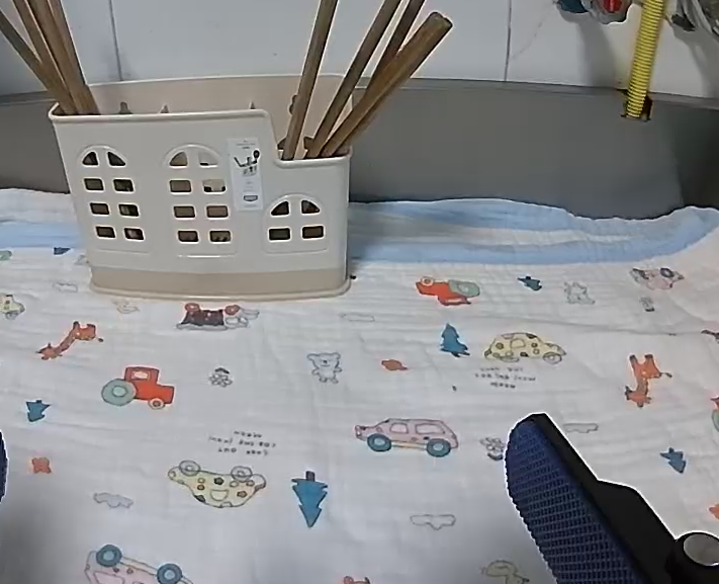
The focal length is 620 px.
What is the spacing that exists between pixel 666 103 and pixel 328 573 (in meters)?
0.468

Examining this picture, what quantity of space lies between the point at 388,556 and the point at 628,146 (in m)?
0.412

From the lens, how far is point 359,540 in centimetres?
28.8

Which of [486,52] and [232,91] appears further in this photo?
[486,52]

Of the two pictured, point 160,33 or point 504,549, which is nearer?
point 504,549

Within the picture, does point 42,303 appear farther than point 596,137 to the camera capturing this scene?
No

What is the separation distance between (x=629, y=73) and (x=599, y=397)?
0.992 feet

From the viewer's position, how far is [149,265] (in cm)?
42.0

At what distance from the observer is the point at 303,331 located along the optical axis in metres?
0.409

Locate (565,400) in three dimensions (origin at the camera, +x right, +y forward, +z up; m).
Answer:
(0.128, 0.366, -0.067)

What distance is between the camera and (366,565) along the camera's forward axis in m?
0.277

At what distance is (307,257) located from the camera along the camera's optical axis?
424 mm

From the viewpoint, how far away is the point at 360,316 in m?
0.426

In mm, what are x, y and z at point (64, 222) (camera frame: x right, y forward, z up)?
(-255, 496, 59)

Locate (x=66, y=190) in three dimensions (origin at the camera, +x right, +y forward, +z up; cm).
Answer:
(-26.4, 51.3, 9.0)

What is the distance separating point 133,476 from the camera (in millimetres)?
309

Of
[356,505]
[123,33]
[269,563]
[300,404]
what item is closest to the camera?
[269,563]

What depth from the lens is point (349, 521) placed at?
0.296 metres

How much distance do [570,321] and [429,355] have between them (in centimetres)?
11.0

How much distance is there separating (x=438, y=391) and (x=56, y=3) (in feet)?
1.199

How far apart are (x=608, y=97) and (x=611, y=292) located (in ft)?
0.556

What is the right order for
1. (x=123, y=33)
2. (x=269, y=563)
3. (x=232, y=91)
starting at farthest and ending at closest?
(x=123, y=33), (x=232, y=91), (x=269, y=563)

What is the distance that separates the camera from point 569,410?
14.15 inches
